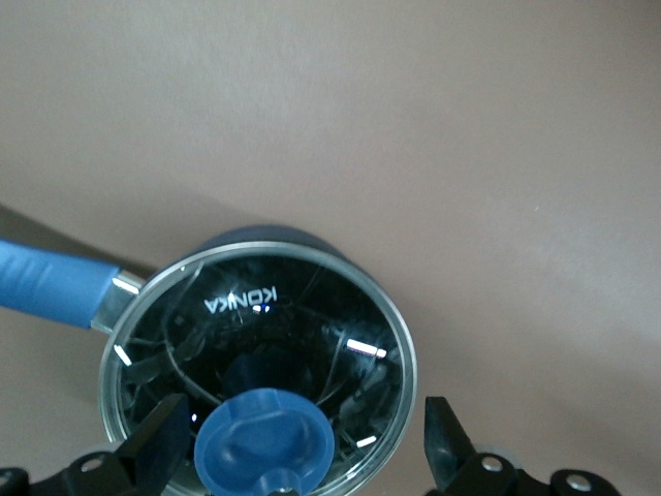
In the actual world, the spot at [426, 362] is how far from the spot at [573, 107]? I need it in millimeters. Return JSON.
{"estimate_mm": 230}
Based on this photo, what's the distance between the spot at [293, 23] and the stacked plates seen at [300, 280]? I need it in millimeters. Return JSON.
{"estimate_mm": null}
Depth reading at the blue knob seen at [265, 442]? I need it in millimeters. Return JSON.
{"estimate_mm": 180}
